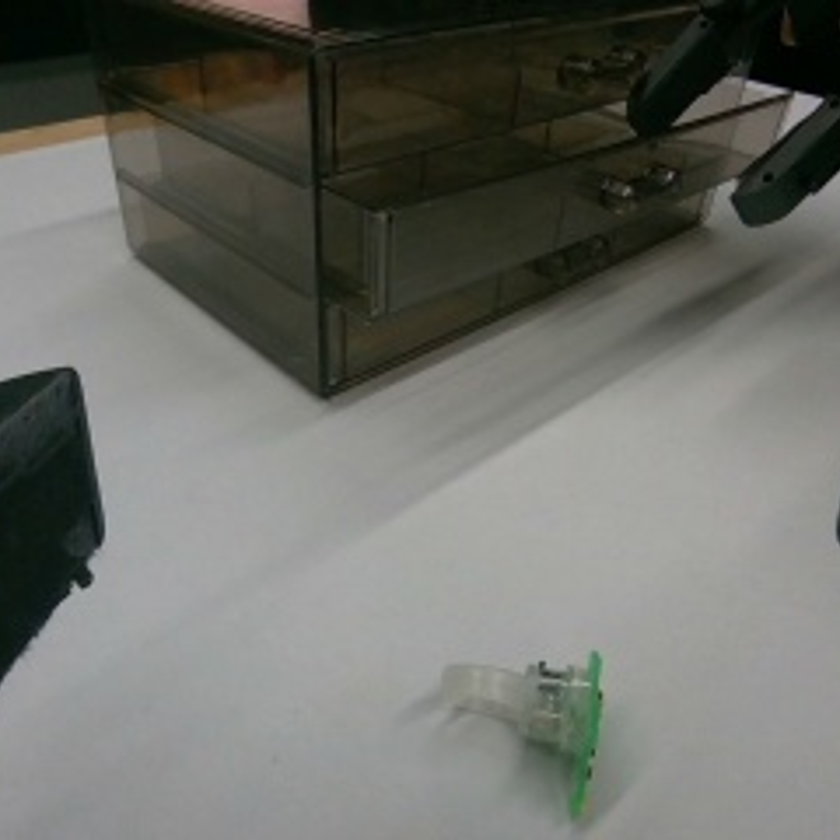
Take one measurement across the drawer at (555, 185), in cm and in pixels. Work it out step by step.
Real span ≈ 4.3 cm
Opposite edges: (539, 127), (571, 241)
Apparent span = sqrt((571 - 539)^2 + (241 - 127)^2) = 118 px
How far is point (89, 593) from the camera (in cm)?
18.0
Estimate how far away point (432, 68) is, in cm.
20.9
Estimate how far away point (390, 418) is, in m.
0.24
